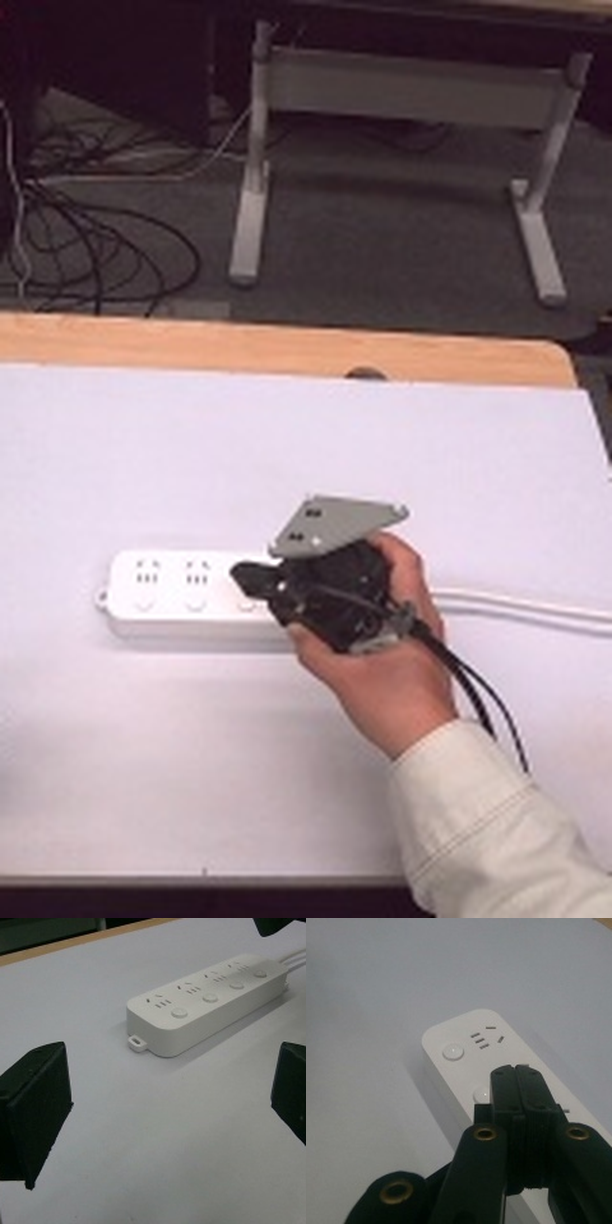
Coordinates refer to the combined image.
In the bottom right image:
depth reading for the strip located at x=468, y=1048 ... 20 centimeters
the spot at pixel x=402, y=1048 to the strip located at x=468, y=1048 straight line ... 7 centimeters
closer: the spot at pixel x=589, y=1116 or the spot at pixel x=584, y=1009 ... The spot at pixel x=589, y=1116
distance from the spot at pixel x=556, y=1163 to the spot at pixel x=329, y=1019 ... 26 centimeters
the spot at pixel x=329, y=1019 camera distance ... 27 centimeters
